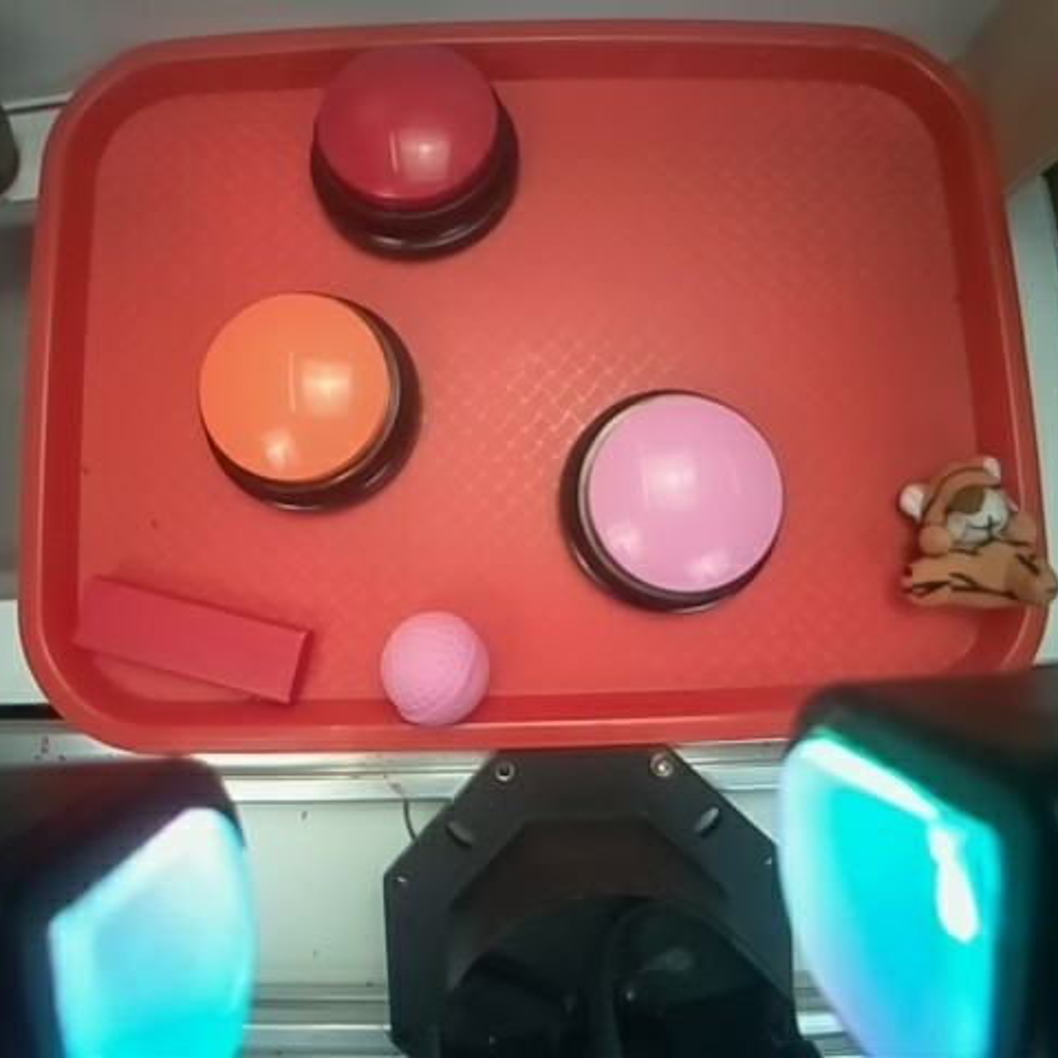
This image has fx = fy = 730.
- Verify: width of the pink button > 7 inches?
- no
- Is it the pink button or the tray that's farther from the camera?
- the tray
